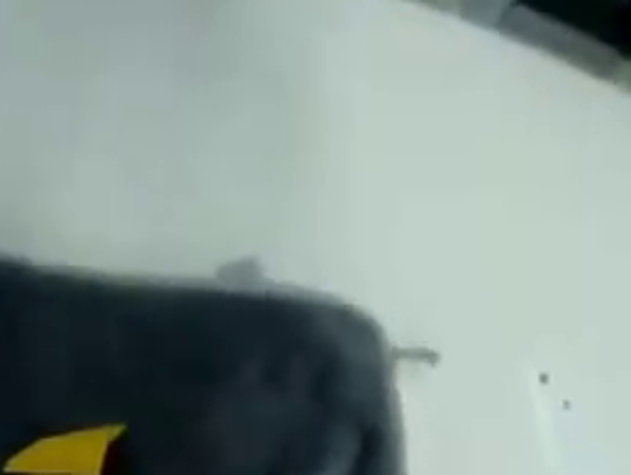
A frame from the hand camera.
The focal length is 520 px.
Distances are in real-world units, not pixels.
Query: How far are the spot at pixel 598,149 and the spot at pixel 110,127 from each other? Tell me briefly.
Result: ~590 millimeters
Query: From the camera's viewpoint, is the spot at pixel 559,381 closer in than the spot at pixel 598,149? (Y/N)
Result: Y
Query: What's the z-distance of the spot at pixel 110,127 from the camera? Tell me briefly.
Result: Looks like 361 millimeters.
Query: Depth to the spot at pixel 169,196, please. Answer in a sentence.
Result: The spot at pixel 169,196 sits about 356 millimeters away.
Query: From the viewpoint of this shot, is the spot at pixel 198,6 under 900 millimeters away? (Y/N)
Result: Y
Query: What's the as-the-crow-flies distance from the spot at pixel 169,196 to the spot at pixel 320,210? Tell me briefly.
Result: ~117 millimeters
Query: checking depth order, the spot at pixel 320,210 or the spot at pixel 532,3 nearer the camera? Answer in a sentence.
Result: The nearer one is the spot at pixel 320,210.
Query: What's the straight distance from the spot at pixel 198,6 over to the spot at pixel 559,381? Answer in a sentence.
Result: The distance is about 480 millimeters.
